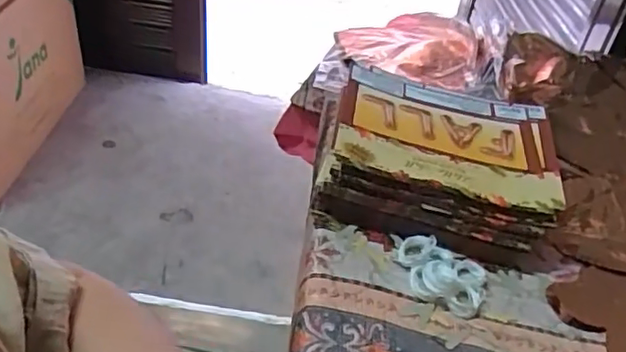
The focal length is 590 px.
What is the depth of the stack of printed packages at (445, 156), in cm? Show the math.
Opposite edges: (335, 137), (563, 189)
Real size ≈ 23.2 cm
Size in pixels = √((563 - 335)² + (189 - 137)²) = 234 px
Depth = focal length · real size / size in pixels = 590 · 23.2 / 234 = 58.5 cm
